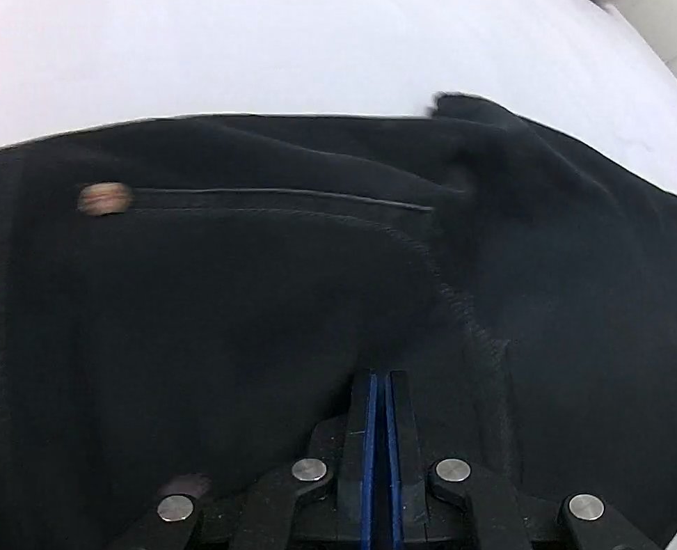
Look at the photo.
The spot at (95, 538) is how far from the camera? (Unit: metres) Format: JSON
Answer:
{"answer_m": 0.074}
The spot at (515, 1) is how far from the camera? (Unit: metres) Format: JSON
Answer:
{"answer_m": 0.430}
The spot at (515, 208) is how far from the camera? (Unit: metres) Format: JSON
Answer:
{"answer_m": 0.169}
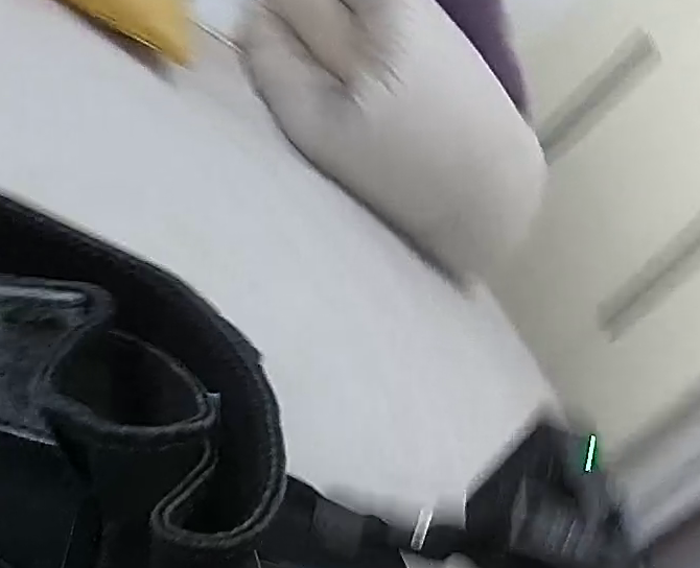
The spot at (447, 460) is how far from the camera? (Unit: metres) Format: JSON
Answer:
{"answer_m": 0.719}
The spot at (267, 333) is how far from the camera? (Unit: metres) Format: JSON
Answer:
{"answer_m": 0.569}
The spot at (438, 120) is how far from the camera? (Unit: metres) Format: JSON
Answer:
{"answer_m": 1.313}
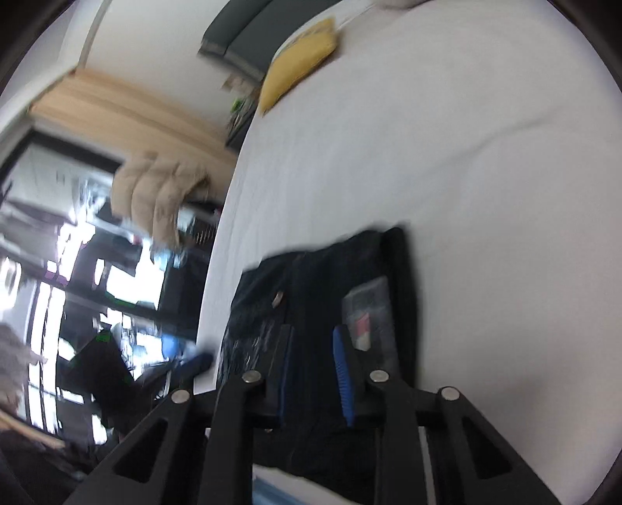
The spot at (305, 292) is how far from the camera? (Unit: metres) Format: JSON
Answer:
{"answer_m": 0.244}
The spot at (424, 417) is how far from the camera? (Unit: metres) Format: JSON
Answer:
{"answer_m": 0.064}
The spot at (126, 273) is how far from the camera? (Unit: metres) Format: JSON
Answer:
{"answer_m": 2.157}
